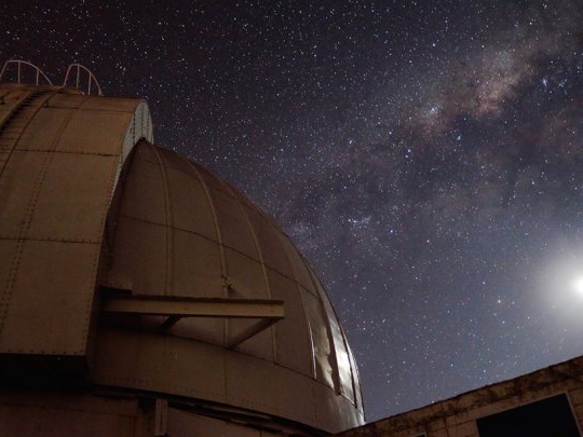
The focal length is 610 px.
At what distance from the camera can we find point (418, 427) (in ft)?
25.3

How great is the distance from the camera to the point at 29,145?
399 inches

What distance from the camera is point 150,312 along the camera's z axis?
8874 millimetres

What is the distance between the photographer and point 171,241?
34.9 ft

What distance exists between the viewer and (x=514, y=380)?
716 cm

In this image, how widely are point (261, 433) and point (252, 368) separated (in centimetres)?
103

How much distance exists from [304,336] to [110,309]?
159 inches

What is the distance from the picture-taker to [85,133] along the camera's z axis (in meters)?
10.5

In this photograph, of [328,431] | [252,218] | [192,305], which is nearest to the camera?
[192,305]

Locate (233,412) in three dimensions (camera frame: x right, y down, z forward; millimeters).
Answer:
(-883, 2970, 9331)

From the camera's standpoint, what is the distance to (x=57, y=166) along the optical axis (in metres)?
9.79

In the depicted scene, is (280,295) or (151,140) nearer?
(280,295)

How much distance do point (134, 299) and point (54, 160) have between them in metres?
2.81

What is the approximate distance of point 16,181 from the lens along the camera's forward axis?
9449 mm

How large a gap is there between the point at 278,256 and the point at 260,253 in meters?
0.63

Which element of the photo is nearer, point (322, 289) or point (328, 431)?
point (328, 431)

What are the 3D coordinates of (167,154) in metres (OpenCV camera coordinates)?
(-2.80, -1.44, 13.82)

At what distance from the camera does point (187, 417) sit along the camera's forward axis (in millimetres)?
8717

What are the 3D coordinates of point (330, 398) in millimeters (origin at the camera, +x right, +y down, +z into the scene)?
(727, 3330, 11287)

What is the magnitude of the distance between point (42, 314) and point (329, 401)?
18.1ft

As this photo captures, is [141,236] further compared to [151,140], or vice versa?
[151,140]

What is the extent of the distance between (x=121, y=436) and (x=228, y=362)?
2.10 metres

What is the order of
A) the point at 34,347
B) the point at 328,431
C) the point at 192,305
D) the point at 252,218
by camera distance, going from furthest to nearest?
the point at 252,218 → the point at 328,431 → the point at 192,305 → the point at 34,347
